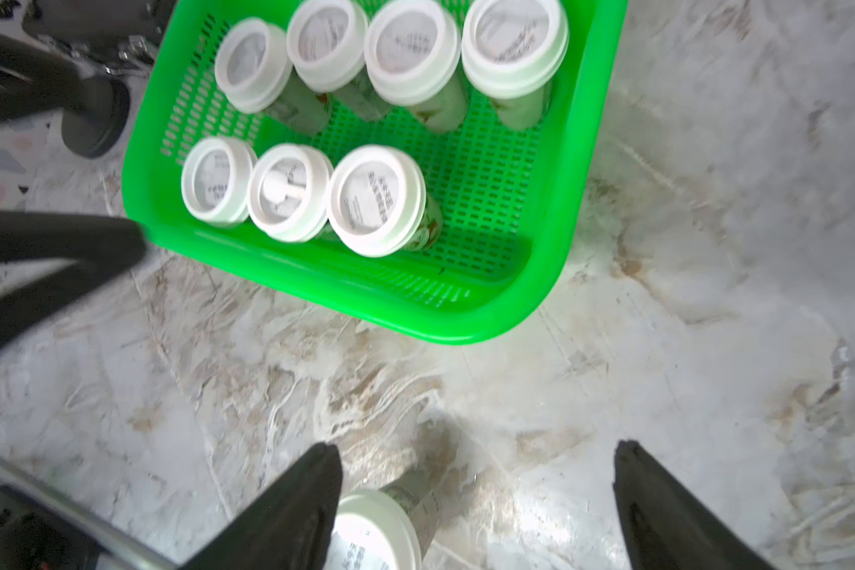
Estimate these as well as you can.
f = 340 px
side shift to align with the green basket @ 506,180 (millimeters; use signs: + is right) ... 22
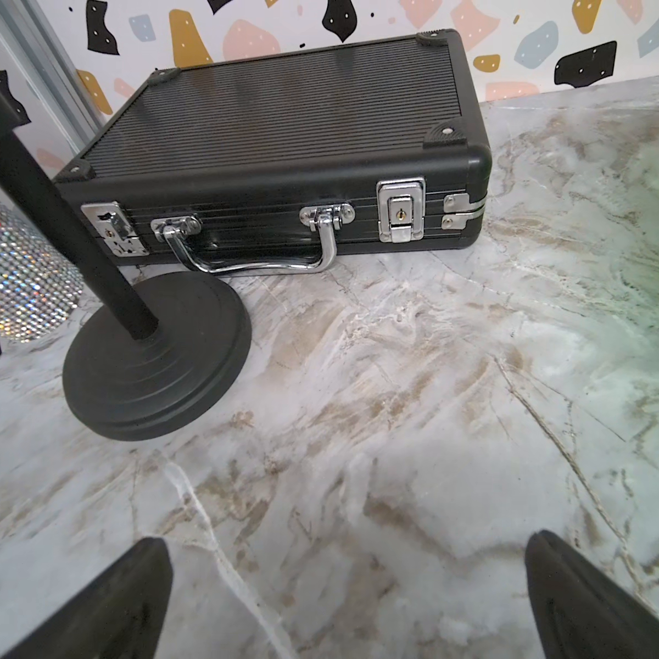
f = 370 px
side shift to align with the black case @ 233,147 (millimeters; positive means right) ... -75
